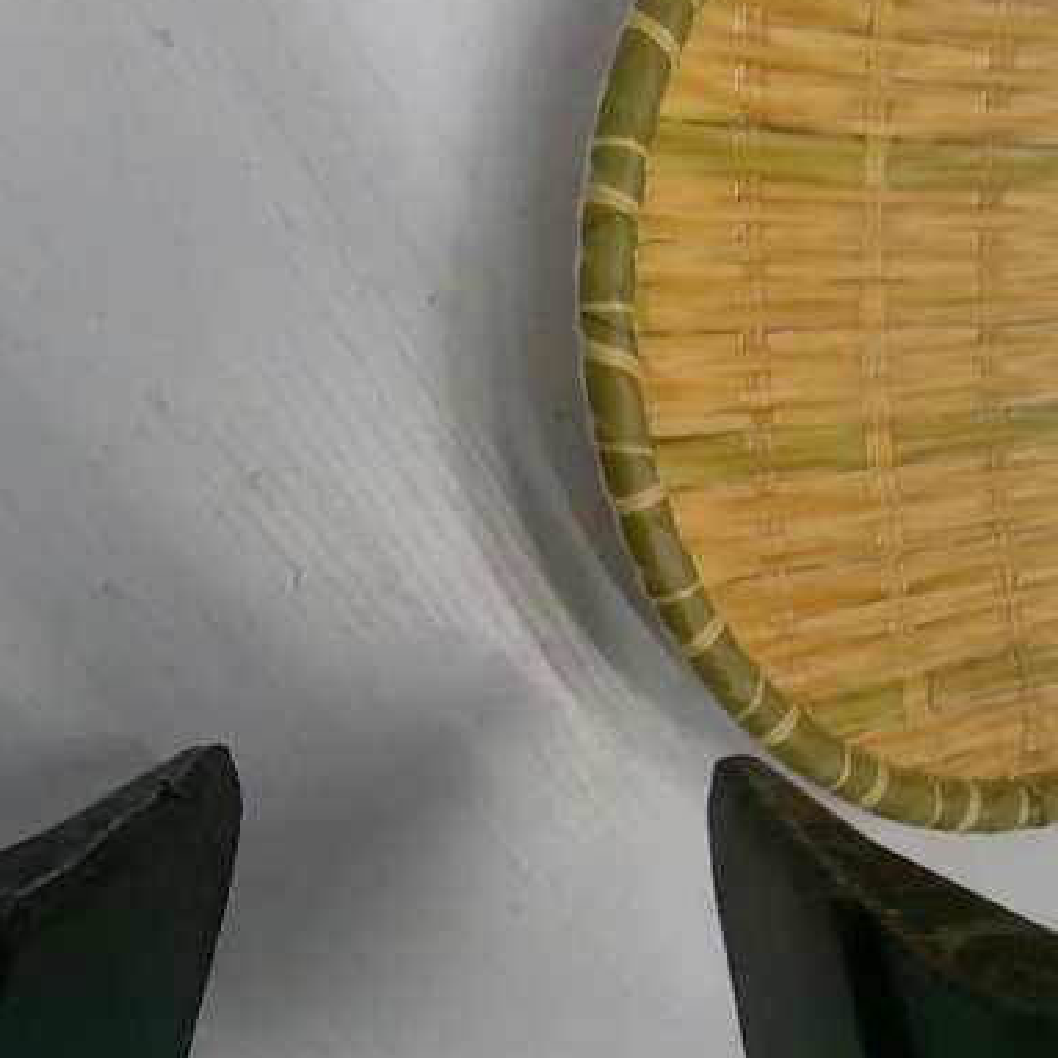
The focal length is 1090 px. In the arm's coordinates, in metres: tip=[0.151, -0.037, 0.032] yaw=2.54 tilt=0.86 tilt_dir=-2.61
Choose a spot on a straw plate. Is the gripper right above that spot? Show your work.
Straw plate: at (990, 285)
Where the gripper would land: (408, 744)
Gap right in the image ≈ 0.105 m
Gap up in the image ≈ 0.075 m
Image right, in the arm's axes = (cos(yaw), sin(yaw)) = (cos(2.54), sin(2.54)) = (-0.824, 0.566)
Image up, in the arm's axes = (-sin(yaw), cos(yaw)) = (-0.566, -0.824)
Move = gap right × image right + gap up × image up = 0.105 × (-0.824, 0.566) + 0.075 × (-0.566, -0.824) = (-0.129, -0.002) m
New position = tip + move = (0.151, -0.037) + (-0.129, -0.002) = (0.022, -0.039) m
Distance to move = √((-0.129)² + (-0.002)²) = 0.129 m
Lined up (within 0.02 m)? 0.129 ≥ 0.02, so no
